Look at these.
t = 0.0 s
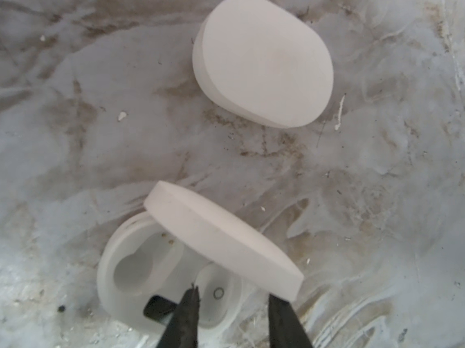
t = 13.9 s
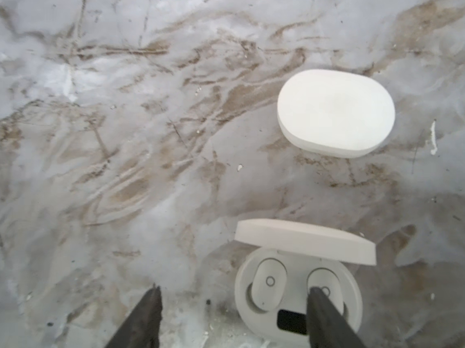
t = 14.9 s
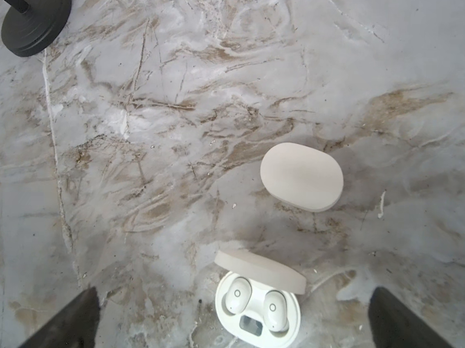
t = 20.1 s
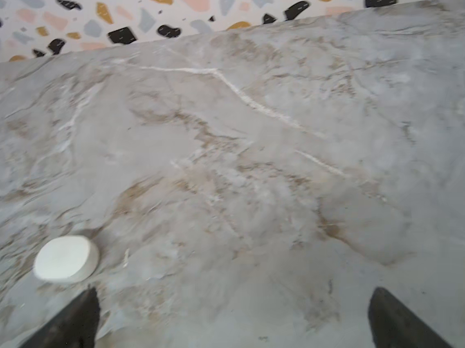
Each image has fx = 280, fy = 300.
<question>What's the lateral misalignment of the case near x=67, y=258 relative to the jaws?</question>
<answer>Left by 16.4 cm</answer>
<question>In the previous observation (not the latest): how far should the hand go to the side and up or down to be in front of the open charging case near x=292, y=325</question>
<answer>Right by 4.0 cm, down by 8.9 cm</answer>
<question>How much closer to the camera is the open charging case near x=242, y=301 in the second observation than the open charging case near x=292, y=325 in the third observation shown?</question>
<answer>4.2 cm</answer>
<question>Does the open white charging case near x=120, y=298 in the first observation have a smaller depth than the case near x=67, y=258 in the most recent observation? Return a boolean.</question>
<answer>True</answer>
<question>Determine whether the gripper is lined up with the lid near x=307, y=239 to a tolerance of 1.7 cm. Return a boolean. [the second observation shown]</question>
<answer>False</answer>
